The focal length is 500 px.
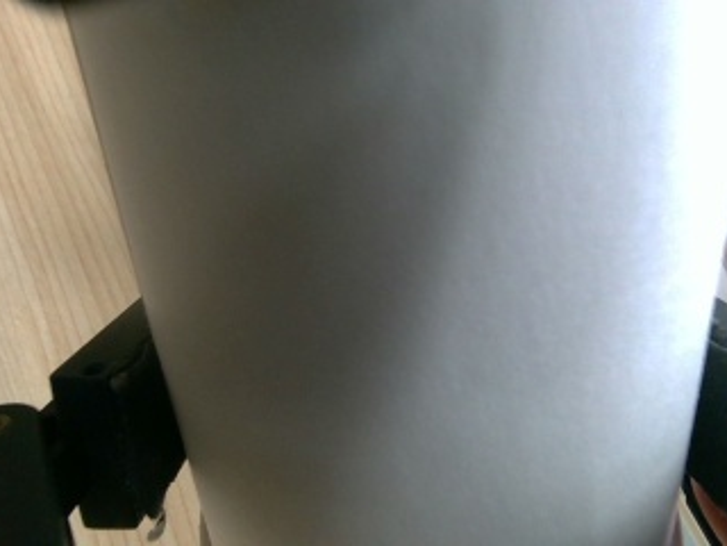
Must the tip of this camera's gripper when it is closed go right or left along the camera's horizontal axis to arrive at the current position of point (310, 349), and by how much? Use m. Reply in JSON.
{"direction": "left", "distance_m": 0.018}

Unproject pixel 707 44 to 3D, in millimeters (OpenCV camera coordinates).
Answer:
(30, -20, 41)

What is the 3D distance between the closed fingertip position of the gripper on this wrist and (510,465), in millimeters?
60

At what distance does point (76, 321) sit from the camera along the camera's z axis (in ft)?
0.563

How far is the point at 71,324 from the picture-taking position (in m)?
0.169

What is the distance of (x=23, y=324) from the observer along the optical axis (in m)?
0.156

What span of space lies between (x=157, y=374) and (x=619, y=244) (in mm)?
60

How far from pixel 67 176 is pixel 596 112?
212 millimetres

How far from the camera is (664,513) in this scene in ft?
0.215

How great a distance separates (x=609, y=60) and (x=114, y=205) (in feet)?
0.710

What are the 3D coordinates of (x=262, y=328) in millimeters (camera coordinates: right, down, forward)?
(-10, 6, 51)

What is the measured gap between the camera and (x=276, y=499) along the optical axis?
0.061m

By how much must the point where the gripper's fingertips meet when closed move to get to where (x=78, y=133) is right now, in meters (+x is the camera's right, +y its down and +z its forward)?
(-0.137, -0.068, 0.106)

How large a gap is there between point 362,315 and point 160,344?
0.099 ft

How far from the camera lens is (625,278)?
48mm

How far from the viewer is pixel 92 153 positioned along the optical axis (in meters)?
0.219

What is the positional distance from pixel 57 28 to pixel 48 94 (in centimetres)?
5.2

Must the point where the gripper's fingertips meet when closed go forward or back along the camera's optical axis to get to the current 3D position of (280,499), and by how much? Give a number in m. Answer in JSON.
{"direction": "back", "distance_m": 0.052}

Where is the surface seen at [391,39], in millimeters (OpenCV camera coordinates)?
(2, -19, 39)

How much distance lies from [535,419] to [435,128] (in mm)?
32

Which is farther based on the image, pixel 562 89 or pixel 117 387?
pixel 117 387

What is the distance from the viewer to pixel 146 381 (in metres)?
0.067

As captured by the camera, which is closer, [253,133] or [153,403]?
[253,133]

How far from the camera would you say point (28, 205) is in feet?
0.586

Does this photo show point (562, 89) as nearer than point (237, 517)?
Yes
